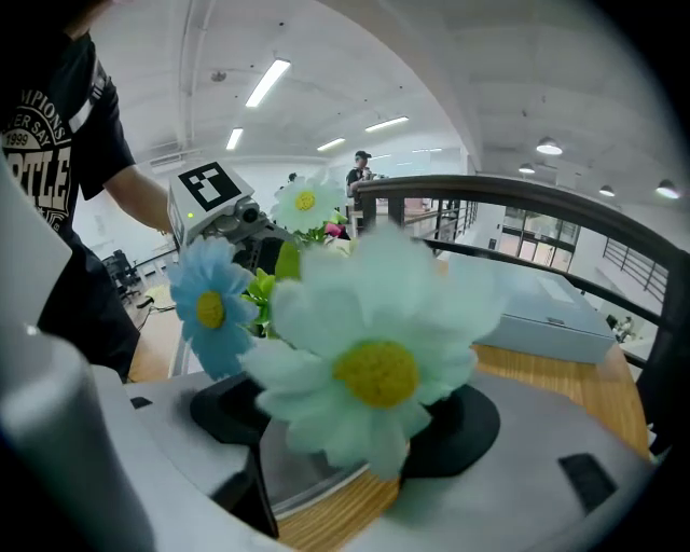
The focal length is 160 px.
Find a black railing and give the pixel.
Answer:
[519,204]

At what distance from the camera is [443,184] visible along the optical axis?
1.437ft

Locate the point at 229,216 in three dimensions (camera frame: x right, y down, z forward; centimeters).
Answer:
(-12.7, -6.9, 15.5)

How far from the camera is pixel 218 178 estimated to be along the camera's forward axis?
0.499 ft

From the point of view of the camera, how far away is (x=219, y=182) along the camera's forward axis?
0.494ft

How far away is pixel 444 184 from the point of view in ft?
1.43

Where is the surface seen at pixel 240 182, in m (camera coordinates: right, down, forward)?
(-0.127, -0.120, 0.169)

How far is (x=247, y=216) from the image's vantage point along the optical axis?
167 millimetres

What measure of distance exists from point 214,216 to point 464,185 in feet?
2.00

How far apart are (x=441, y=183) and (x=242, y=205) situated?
22.36 inches

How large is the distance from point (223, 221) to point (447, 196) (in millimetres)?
600

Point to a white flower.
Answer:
(377, 361)

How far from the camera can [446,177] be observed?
1.405 ft

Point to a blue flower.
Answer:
(210, 306)

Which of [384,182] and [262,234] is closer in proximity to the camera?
[262,234]

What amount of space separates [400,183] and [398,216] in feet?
0.42

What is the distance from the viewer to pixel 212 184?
5.67 inches

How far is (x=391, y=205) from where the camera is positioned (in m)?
0.62
